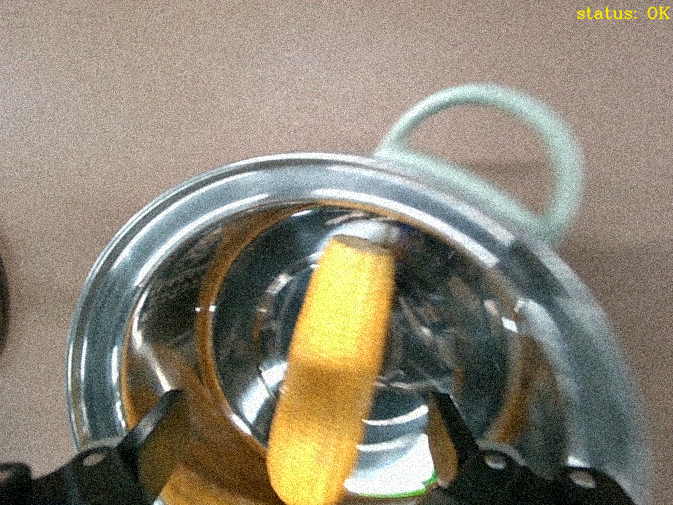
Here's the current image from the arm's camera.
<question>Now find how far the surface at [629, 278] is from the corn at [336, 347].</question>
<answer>Roughly 7.7 inches in a straight line.</answer>
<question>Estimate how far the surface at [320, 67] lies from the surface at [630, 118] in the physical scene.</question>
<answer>They're about 7.5 inches apart.</answer>
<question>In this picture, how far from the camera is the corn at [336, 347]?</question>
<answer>7.0 inches.</answer>
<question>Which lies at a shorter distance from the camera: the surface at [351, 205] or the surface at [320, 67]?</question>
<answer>Going with the surface at [351, 205].</answer>
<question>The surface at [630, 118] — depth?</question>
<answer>Depth: 9.2 inches.</answer>
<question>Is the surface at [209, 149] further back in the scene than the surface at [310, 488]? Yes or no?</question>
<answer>yes</answer>
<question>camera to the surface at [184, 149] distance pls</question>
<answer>I'd say 11.8 inches.</answer>
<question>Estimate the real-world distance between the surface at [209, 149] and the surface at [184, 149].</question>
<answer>Best guess: 0.8 inches.</answer>
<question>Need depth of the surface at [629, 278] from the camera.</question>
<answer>About 9.9 inches from the camera.</answer>
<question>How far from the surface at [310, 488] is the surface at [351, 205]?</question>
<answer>It comes to 5.2 inches.</answer>
